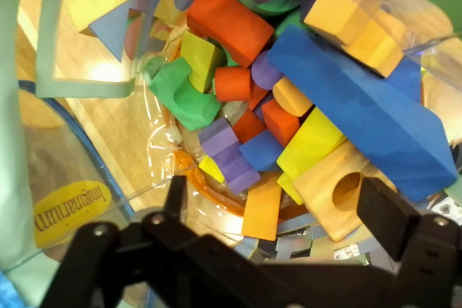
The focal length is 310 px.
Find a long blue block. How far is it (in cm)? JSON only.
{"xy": [366, 111], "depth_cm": 23.4}
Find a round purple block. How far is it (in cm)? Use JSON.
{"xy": [266, 70], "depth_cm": 29.2}
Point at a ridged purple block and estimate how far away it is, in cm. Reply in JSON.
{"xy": [230, 156], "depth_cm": 34.8}
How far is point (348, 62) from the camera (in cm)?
24.7
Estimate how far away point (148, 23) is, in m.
0.289
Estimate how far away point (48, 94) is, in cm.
23.0
